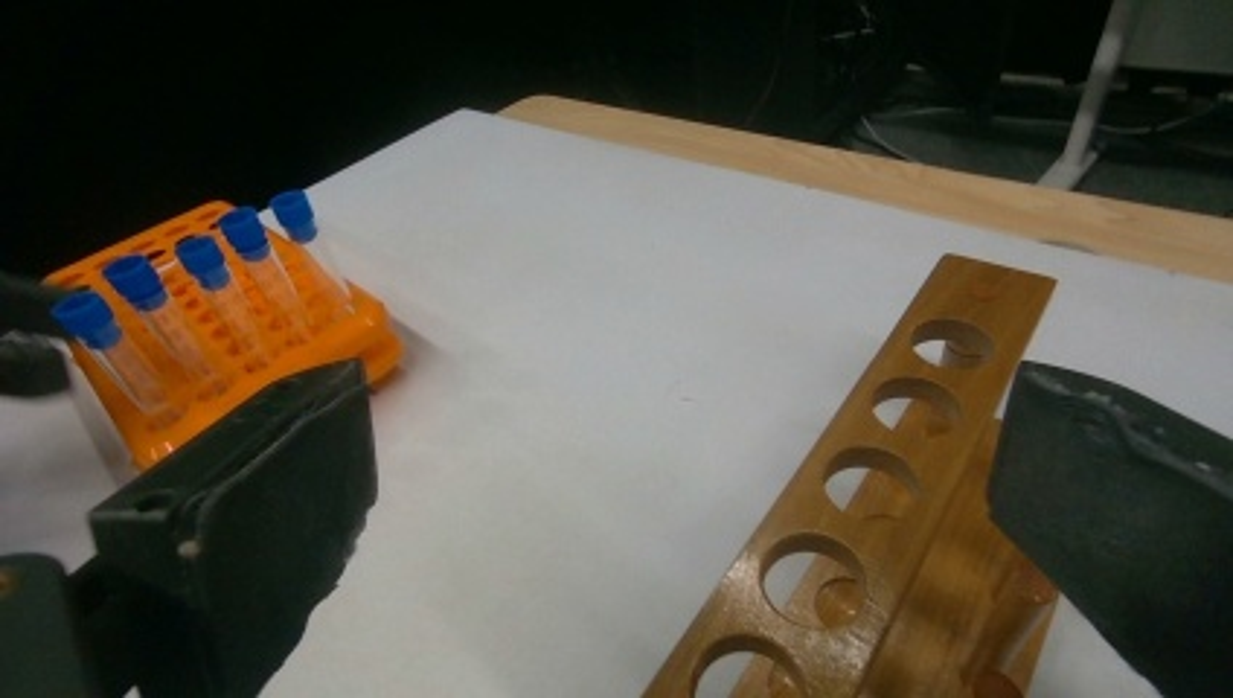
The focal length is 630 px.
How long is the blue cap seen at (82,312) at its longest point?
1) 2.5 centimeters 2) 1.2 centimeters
1)
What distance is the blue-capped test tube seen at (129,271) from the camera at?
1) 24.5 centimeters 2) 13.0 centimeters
1)
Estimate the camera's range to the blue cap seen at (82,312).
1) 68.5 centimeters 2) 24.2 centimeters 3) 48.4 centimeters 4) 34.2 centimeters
2)
